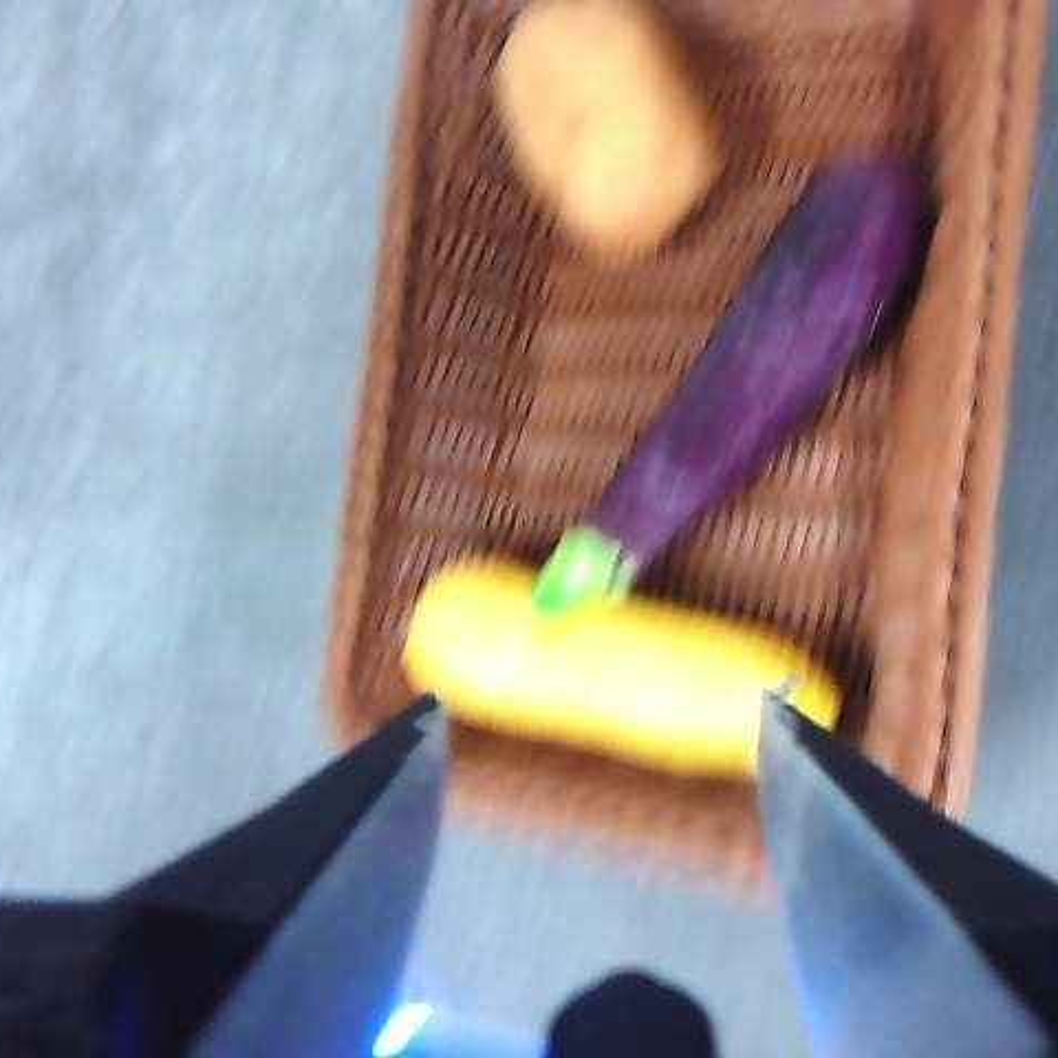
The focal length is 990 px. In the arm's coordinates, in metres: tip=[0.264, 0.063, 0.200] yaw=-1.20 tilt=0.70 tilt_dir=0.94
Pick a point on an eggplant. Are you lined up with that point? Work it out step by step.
Eggplant: at (838, 258)
Where the gripper would land if it went straight down: (873, 728)
Offset right in the image ≈ 0.007 m (measured parallel to the ground, though from here the point appears left of the landing spot)
Offset up in the image ≈ 0.126 m
Image right, in the arm's axes = (cos(yaw), sin(yaw)) = (cos(-1.20), sin(-1.20)) = (0.362, -0.932)
Image up, in the arm's axes = (-sin(yaw), cos(yaw)) = (0.932, 0.362)
Move = offset right · image right + offset up · image up = 0.007 · (0.362, -0.932) + 0.126 · (0.932, 0.362) = (0.120, 0.039) m
New position = tip + move = (0.264, 0.063) + (0.120, 0.039) = (0.384, 0.102) m
Length of the move = √(0.120² + 0.039²) = 0.126 m
Lined up (within 0.02 m)? 0.126 ≥ 0.02, so no
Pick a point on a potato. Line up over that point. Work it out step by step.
Potato: at (609, 131)
Where the gripper would land if it went straight down: (873, 728)
Offset right in the image ≈ -0.052 m
Offset up in the image ≈ 0.166 m
Image right, in the arm's axes = (cos(yaw), sin(yaw)) = (cos(-1.20), sin(-1.20)) = (0.362, -0.932)
Image up, in the arm's axes = (-sin(yaw), cos(yaw)) = (0.932, 0.362)
Move = offset right · image right + offset up · image up = -0.052 · (0.362, -0.932) + 0.166 · (0.932, 0.362) = (0.136, 0.109) m
New position = tip + move = (0.264, 0.063) + (0.136, 0.109) = (0.400, 0.172) m
Length of the move = √(0.136² + 0.109²) = 0.174 m
Lined up before moving (within 0.02 m)? 0.174 ≥ 0.02, so no
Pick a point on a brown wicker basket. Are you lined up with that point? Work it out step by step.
Brown wicker basket: at (521, 362)
Where the gripper would land if it went straight down: (873, 728)
Offset right in the image ≈ -0.110 m
Offset up in the image ≈ 0.124 m
Image right, in the arm's axes = (cos(yaw), sin(yaw)) = (cos(-1.20), sin(-1.20)) = (0.362, -0.932)
Image up, in the arm's axes = (-sin(yaw), cos(yaw)) = (0.932, 0.362)
Move = offset right · image right + offset up · image up = -0.110 · (0.362, -0.932) + 0.124 · (0.932, 0.362) = (0.076, 0.147) m
New position = tip + move = (0.264, 0.063) + (0.076, 0.147) = (0.340, 0.210) m
Length of the move = √(0.076² + 0.147²) = 0.165 m
Lined up (within 0.02 m)? 0.165 ≥ 0.02, so no
